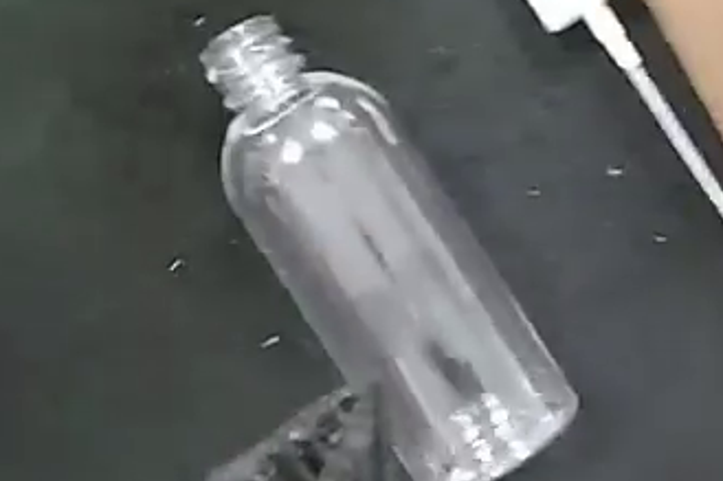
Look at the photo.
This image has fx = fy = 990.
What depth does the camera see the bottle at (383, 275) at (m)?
0.210 m

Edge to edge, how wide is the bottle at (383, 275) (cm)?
4.1 cm

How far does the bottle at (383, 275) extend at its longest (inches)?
4.5 in

